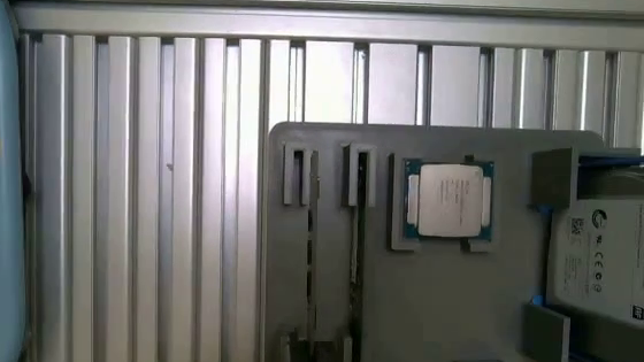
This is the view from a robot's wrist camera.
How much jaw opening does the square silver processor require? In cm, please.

4.9 cm

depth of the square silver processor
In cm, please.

26.3 cm

